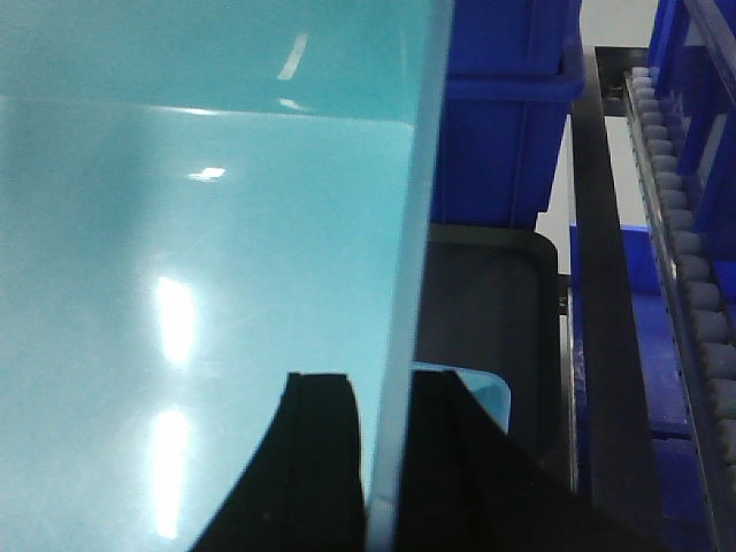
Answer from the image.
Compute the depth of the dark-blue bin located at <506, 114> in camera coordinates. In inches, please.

18.5 in.

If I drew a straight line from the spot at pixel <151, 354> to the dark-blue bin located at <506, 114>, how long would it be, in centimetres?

36.1 cm.

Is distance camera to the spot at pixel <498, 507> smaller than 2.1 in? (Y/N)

N.

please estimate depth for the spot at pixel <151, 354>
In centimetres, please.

20.9 cm.

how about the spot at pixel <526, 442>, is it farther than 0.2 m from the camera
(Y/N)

Y.

